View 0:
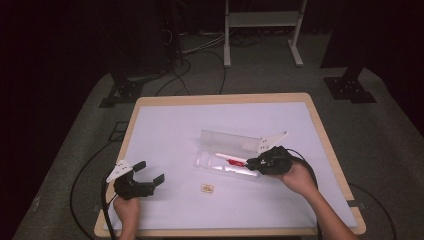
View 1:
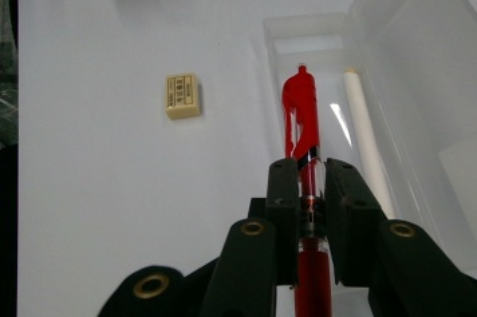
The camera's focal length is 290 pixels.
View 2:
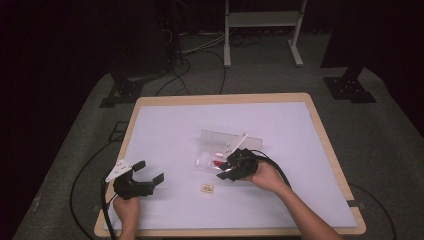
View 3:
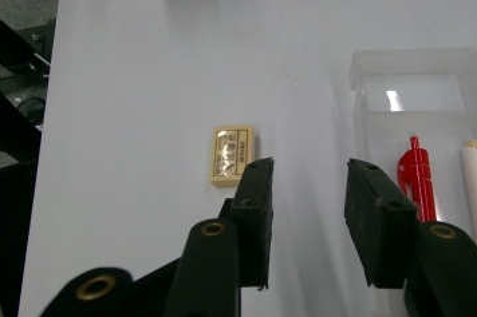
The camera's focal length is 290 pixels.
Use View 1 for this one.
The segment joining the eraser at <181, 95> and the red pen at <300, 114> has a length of 134 millimetres.
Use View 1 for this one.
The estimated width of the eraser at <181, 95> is 24 millimetres.
